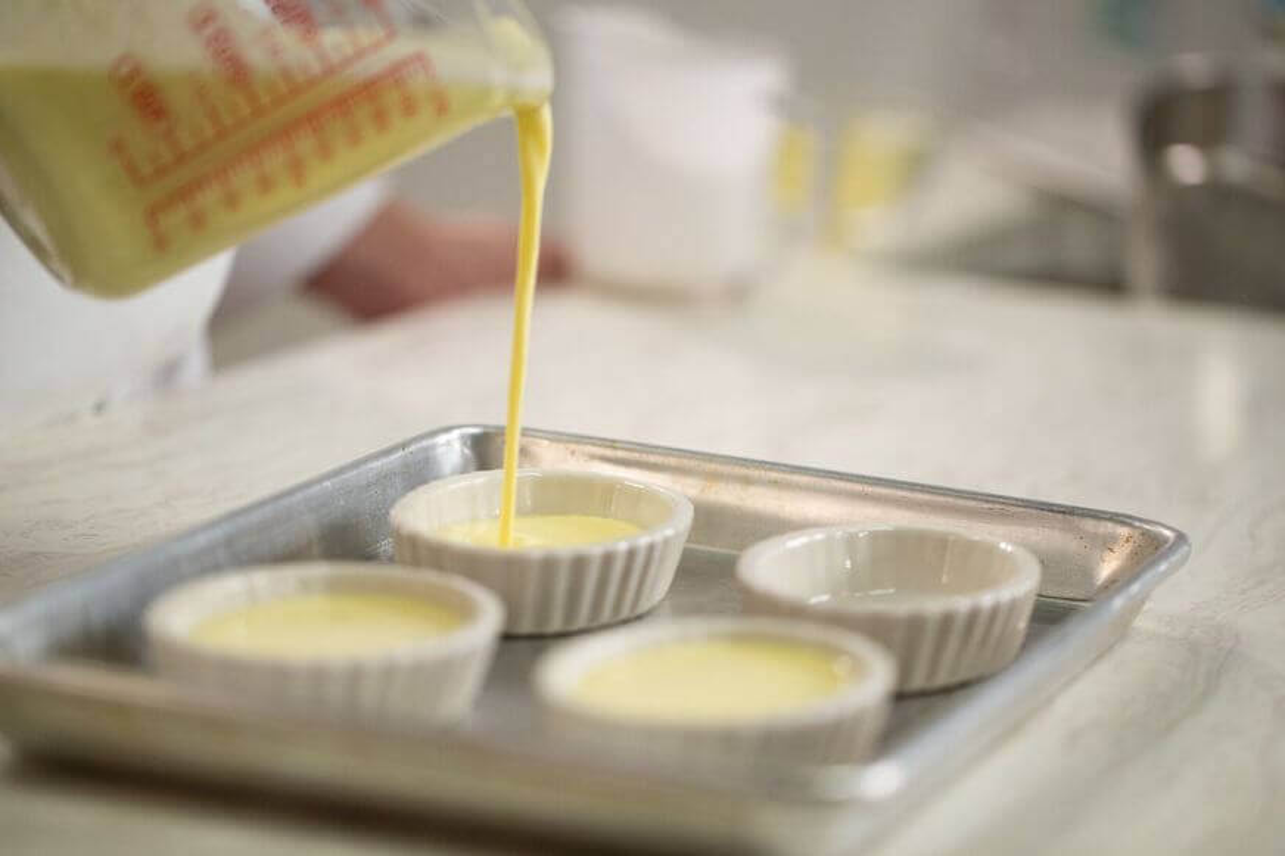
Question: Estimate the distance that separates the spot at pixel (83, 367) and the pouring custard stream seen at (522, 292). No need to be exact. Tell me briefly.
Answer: Around 25 centimeters, point to point.

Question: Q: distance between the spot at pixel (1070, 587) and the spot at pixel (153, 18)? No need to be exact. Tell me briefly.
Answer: The distance is about 34 centimeters.

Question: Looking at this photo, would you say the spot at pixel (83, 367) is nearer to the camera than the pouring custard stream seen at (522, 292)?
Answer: no

